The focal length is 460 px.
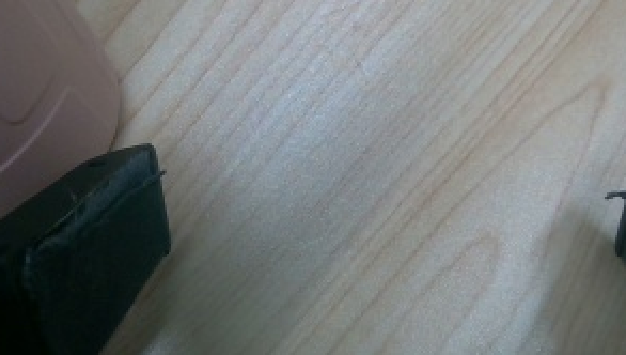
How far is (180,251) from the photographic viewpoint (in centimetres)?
9.7

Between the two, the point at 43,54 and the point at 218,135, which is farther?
the point at 218,135

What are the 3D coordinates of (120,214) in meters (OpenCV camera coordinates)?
(-0.029, 0.006, 0.072)

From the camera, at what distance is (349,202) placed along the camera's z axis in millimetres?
98

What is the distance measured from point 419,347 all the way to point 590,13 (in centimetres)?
9.3

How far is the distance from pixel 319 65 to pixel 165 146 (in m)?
0.040

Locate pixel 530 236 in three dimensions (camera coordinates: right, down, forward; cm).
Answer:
(4.5, 1.2, 9.2)

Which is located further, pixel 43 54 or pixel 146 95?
pixel 146 95

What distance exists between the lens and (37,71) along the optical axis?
77mm

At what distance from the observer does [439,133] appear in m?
0.102

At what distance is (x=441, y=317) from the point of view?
87 mm

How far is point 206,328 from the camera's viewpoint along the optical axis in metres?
0.090

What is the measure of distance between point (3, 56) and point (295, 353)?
0.067 metres

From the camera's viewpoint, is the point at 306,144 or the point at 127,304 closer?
the point at 127,304

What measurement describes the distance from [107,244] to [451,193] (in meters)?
0.065

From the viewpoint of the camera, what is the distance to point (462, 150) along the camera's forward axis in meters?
0.100

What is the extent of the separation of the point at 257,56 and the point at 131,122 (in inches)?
1.29

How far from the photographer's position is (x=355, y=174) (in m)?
0.100

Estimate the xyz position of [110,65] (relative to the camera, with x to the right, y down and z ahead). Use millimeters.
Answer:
(-46, -26, 109)

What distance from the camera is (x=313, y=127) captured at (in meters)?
0.105

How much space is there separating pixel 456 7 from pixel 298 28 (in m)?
0.041
